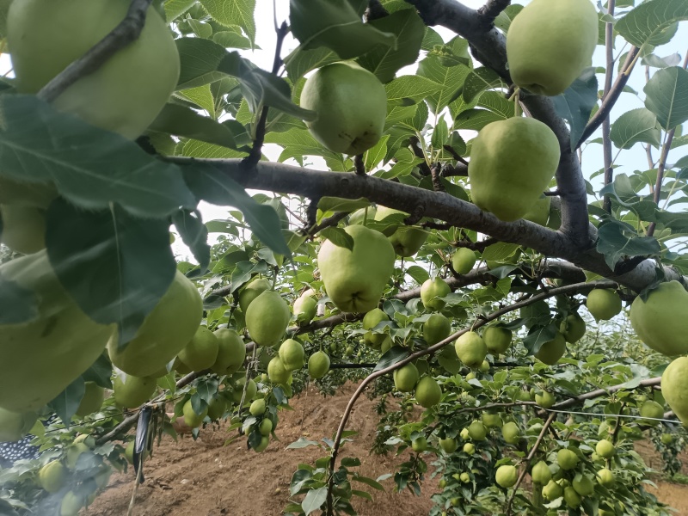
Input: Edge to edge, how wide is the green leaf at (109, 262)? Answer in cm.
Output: 7.3 cm, roughly.
